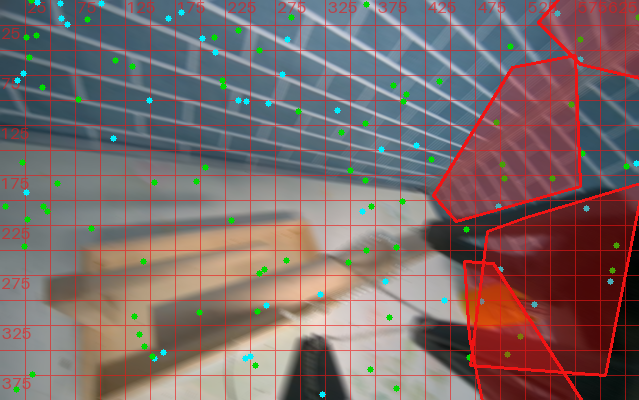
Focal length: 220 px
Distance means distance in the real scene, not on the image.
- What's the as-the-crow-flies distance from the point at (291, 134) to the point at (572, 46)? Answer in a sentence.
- As the crow flies, the point at (291, 134) to the point at (572, 46) is 57.3cm.
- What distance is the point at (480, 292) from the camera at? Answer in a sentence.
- Looking through the camera, the point at (480, 292) is about 55.5cm away.
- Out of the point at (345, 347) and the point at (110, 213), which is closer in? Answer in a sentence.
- Between the point at (345, 347) and the point at (110, 213), the one that comes first in depth is the point at (110, 213).
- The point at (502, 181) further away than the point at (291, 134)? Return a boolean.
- true
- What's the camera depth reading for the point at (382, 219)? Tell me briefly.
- The point at (382, 219) is at a depth of 58.6cm.
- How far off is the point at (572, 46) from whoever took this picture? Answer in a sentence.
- The point at (572, 46) has a depth from the camera of 43.9cm.
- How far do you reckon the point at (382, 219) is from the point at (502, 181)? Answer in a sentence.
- Taking depth into account, the point at (382, 219) and the point at (502, 181) are 36.9cm apart.
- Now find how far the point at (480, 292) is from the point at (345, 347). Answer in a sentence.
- A string stretched from the point at (345, 347) to the point at (480, 292) would measure 40.7cm.
